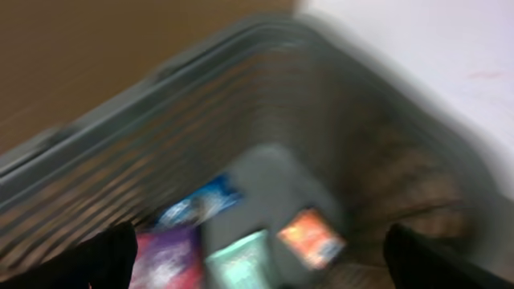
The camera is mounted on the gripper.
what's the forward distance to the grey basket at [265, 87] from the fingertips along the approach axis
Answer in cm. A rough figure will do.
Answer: 25 centimeters or so.
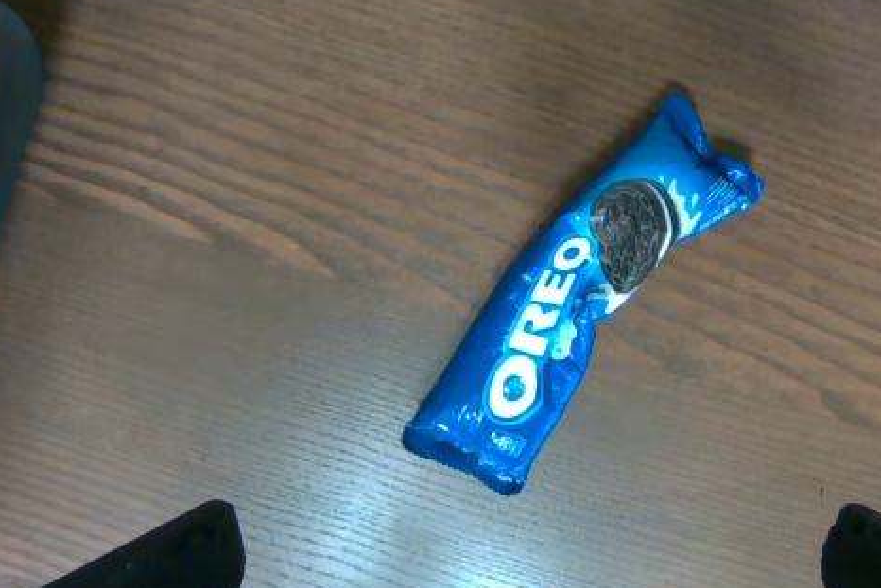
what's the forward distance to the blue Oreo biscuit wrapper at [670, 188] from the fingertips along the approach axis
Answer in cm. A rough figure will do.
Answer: 19 centimeters or so.
